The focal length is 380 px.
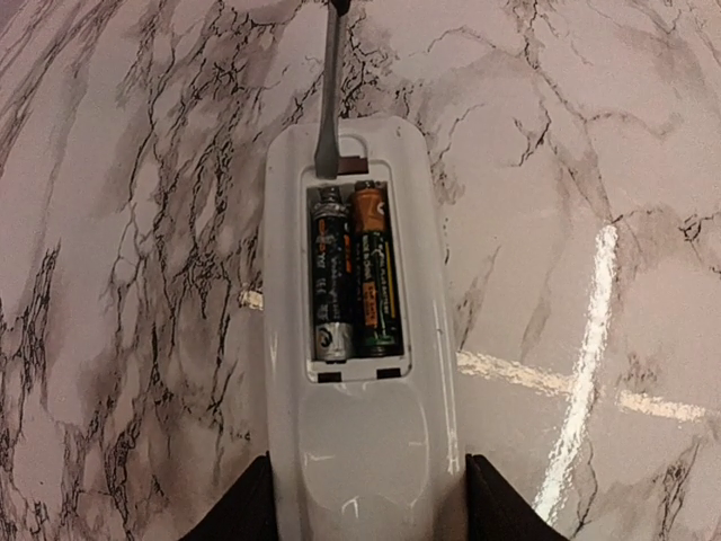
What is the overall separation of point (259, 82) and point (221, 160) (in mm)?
38

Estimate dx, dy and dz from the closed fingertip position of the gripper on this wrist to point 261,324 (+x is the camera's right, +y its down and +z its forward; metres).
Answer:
(-0.034, -0.039, 0.023)

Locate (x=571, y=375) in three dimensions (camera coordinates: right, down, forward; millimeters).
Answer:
(62, 30, 102)

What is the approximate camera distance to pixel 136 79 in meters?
0.149

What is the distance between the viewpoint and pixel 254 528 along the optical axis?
0.070 m

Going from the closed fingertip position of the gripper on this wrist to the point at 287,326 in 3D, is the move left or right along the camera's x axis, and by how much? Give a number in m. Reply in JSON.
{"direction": "left", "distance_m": 0.021}

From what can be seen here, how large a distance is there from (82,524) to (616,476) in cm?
20.5

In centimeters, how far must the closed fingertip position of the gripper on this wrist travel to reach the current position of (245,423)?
4.4

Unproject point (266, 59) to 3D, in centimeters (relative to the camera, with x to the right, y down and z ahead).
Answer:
(-4.3, -9.3, 14.0)

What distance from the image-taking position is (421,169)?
0.341ft

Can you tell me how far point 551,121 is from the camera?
120 mm

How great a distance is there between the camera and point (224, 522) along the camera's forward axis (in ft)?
0.199

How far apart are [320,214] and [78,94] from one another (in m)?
0.184

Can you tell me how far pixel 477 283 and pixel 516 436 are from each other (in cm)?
4.8

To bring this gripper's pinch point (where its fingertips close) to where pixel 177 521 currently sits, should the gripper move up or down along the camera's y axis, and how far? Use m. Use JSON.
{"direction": "down", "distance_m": 0.033}

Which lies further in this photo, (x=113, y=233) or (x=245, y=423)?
(x=113, y=233)

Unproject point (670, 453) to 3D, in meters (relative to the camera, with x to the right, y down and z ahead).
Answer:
(0.103, 0.059, 0.091)

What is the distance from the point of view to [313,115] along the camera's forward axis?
13.0 centimetres

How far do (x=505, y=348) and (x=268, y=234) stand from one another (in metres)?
0.075

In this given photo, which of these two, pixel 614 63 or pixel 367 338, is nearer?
pixel 367 338

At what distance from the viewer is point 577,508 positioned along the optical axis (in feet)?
0.304

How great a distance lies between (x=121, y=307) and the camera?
0.404 feet

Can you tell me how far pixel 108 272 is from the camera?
0.127m

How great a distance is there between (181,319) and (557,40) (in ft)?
0.613

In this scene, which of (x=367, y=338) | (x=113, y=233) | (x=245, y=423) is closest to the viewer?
(x=367, y=338)

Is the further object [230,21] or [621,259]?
[230,21]

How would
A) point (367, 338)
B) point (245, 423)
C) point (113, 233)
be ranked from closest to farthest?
point (367, 338) < point (245, 423) < point (113, 233)
